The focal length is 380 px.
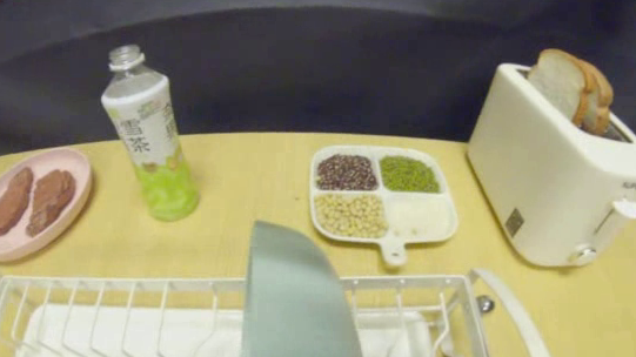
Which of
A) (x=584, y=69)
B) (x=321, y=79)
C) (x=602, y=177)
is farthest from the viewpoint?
(x=321, y=79)

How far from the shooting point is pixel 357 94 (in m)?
0.583

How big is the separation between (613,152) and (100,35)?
0.658 metres

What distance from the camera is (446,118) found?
2.005 ft

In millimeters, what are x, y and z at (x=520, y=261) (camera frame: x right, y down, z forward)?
(231, 96, 378)

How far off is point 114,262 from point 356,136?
396 mm

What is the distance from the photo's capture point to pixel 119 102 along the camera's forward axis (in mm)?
305

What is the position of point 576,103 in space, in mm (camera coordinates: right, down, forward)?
(266, -111, 326)

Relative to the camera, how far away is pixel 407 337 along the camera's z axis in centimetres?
29.0

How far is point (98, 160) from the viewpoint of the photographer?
537 millimetres

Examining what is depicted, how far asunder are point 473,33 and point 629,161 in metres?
0.336

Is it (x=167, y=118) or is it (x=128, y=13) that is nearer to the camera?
(x=167, y=118)

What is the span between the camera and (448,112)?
603mm

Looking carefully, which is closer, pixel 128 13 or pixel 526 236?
pixel 526 236

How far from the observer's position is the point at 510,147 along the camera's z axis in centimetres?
39.5

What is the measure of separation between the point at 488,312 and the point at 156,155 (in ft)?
1.207

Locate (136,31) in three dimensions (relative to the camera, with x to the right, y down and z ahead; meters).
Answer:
(-0.259, -0.269, 0.474)

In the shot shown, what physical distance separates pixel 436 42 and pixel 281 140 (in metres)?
0.293

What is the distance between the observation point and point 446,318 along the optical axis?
30.1 cm

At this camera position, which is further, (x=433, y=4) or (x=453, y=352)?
(x=433, y=4)

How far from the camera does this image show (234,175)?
497mm

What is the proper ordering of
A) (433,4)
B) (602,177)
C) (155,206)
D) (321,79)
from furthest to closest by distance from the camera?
(321,79) → (433,4) → (155,206) → (602,177)

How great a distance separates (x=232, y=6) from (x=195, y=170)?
276mm
